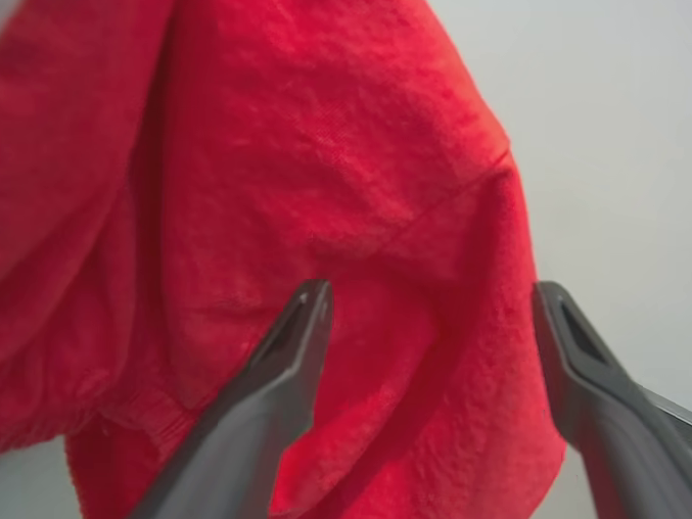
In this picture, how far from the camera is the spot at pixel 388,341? roughly 141mm
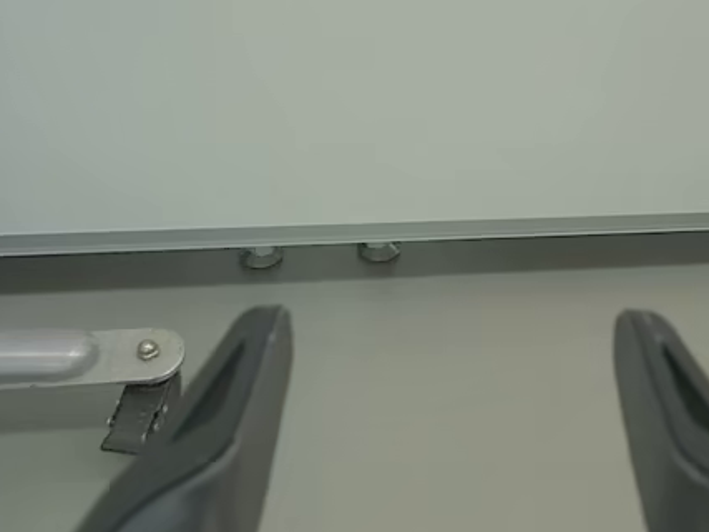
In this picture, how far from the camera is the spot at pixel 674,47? roughly 568mm
